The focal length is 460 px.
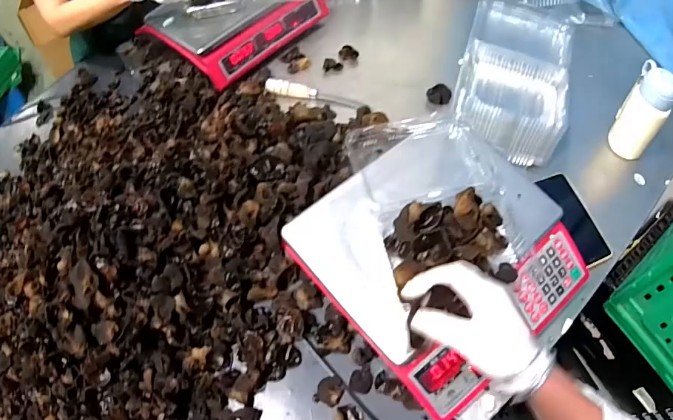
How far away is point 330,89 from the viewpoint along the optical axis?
2.689ft

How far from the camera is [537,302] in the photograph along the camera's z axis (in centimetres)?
54.0

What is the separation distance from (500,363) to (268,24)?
741 millimetres

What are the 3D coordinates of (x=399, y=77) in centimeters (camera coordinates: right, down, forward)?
(11.8, -25.7, 85.2)

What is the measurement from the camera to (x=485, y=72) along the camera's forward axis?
0.688 meters

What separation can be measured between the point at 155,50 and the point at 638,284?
1001 millimetres

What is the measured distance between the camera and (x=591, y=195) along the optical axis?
687 mm

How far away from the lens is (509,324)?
0.346 meters

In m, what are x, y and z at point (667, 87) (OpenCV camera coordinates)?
(0.525, -0.213, 0.577)

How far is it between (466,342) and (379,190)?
25.9 cm

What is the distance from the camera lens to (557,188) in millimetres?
700

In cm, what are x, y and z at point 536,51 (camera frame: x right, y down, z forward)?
(34.4, -28.6, 71.4)

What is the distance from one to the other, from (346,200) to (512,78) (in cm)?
35.7

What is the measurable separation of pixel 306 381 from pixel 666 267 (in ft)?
1.573

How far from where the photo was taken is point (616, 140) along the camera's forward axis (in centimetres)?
70.3

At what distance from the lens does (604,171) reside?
0.709 meters

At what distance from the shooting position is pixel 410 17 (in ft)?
3.260
